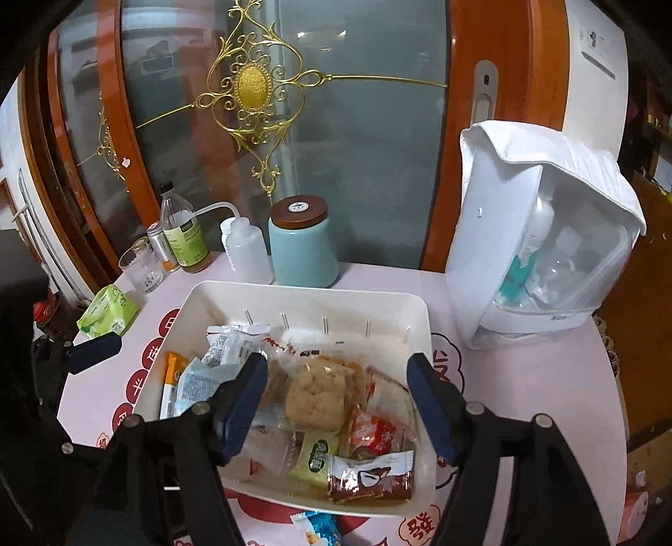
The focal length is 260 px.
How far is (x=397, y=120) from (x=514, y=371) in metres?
0.408

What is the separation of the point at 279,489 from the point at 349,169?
45.6cm

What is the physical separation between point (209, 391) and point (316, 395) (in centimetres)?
11.5

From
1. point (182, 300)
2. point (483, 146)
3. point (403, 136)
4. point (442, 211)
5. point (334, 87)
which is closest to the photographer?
point (483, 146)

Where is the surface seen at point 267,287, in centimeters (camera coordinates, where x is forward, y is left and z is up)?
(31.9, 8.8, 0.2)

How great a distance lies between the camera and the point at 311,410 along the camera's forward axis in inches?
8.94

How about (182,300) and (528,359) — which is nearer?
(528,359)

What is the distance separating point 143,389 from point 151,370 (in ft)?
0.083

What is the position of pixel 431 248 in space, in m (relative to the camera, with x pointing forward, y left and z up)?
(0.448, -0.175, 0.075)

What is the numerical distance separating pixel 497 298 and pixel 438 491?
9.03 inches

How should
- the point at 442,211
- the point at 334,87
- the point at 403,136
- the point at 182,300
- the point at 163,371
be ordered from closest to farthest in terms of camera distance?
the point at 163,371
the point at 334,87
the point at 403,136
the point at 442,211
the point at 182,300

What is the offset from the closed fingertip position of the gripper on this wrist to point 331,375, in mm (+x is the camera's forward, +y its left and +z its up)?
(124, 7, -52)

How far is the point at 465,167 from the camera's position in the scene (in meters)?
0.281

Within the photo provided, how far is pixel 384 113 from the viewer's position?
0.307m

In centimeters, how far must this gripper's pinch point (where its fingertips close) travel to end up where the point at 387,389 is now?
15.0

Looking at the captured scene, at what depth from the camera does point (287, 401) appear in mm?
232

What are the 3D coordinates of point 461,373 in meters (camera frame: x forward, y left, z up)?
(0.309, -0.170, -0.115)

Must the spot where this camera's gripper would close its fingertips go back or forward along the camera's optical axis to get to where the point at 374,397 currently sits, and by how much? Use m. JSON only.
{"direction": "forward", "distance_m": 0.111}

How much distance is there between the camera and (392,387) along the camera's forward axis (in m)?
0.259

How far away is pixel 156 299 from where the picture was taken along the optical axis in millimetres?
428

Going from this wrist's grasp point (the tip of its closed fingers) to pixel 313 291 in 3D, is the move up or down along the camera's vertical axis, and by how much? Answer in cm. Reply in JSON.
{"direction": "up", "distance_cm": 3.4}

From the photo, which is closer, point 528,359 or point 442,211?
point 528,359

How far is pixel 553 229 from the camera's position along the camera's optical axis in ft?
0.676

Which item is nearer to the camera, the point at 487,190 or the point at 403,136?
the point at 487,190

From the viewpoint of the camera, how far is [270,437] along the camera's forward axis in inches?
8.83

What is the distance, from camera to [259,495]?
0.154m

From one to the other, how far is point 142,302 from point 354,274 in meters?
0.439
